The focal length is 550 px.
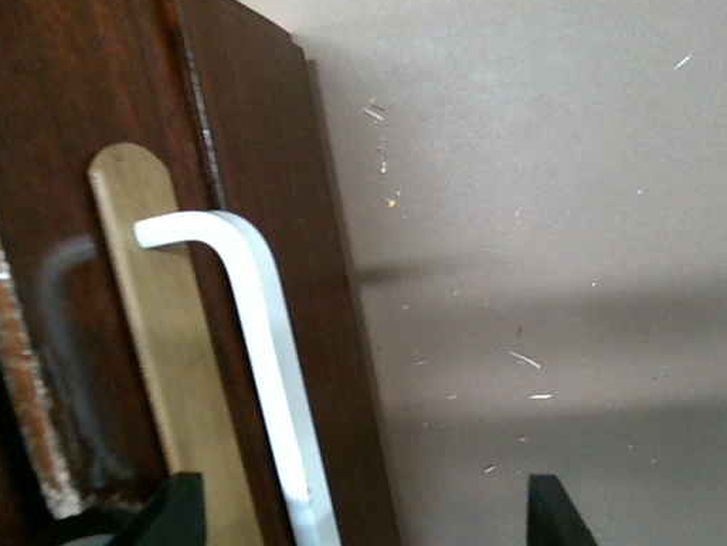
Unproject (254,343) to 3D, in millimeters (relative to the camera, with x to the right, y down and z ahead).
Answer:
(-30, 20, 151)

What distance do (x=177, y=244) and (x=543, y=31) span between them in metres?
0.190

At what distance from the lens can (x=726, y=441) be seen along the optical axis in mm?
249

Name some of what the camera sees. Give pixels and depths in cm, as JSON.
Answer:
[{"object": "handle", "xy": [271, 368], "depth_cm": 15.0}]

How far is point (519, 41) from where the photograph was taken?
0.253 metres

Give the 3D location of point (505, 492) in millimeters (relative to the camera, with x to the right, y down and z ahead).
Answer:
(77, 119, 288)

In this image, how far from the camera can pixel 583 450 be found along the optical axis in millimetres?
272

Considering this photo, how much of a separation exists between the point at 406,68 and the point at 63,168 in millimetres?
181

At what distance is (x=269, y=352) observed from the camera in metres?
0.149

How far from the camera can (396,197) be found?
0.283 meters

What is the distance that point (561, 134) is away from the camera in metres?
0.253

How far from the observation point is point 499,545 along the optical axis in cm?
29.4

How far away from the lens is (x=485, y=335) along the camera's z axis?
27.9 centimetres

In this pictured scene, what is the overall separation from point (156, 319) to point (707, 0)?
24.7 cm

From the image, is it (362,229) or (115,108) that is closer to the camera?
(115,108)

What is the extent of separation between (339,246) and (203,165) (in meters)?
0.111

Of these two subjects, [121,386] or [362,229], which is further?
[362,229]

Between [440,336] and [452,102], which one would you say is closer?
[452,102]
